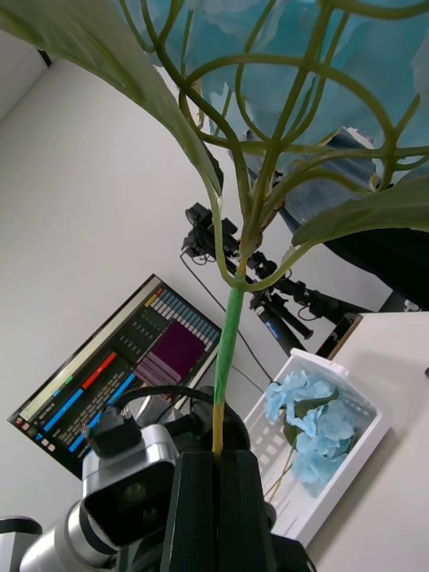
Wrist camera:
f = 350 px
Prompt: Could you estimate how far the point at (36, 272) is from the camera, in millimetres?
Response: about 2142 millimetres

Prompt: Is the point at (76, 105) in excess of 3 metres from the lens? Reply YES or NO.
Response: NO

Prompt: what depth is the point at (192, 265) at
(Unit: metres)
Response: about 2.284 metres

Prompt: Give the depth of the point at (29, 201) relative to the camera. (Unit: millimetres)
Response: about 2183 millimetres

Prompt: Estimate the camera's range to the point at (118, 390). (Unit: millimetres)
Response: about 1858 millimetres

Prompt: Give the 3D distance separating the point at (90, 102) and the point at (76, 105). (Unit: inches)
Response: about 3.7 inches

